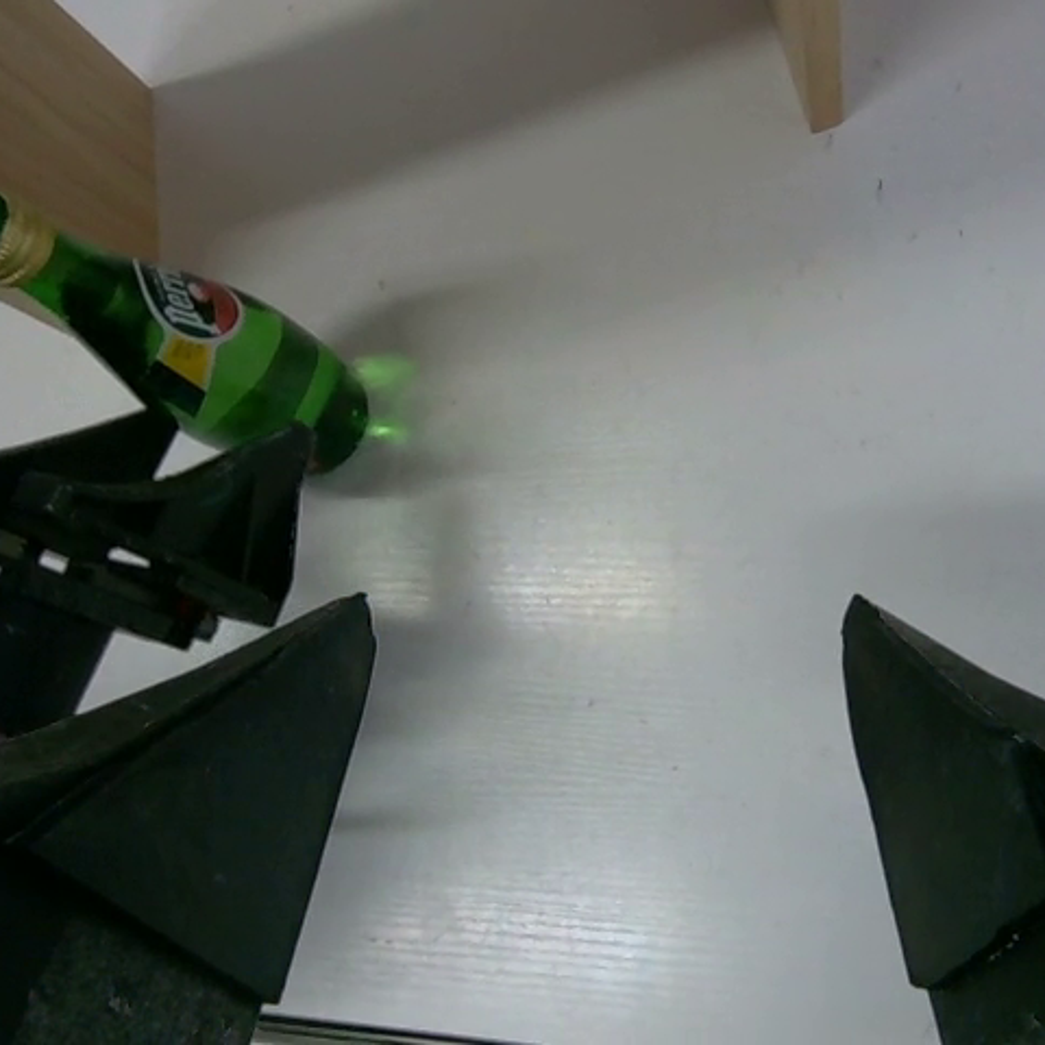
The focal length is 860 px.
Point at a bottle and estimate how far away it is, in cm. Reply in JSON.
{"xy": [227, 360], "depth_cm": 34.3}
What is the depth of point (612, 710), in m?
0.37
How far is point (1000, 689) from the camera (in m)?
0.10
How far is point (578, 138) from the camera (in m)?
0.44
